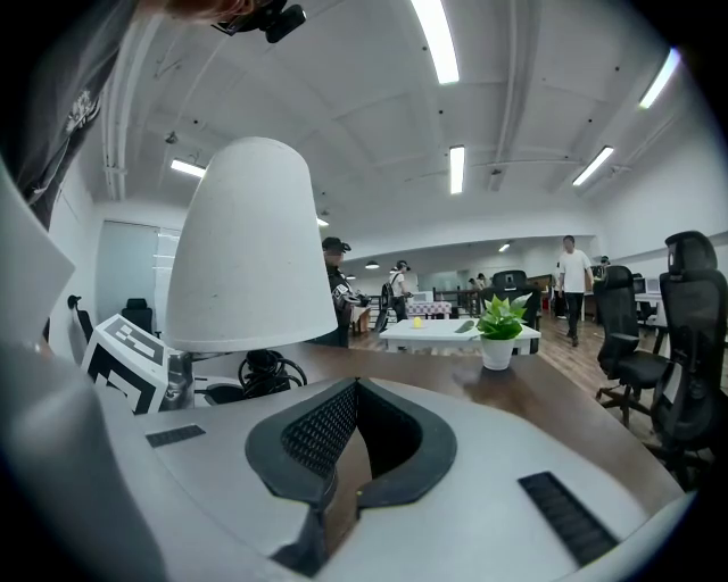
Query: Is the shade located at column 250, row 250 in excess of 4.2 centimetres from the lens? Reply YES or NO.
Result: YES.
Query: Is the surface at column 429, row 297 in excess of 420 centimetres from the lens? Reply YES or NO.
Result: NO.
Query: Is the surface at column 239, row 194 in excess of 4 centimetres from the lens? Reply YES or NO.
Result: YES.
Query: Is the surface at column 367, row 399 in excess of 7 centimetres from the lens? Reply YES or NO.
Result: YES.
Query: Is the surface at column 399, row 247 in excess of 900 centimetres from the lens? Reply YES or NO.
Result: NO.
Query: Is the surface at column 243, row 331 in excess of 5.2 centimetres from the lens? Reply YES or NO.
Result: YES.
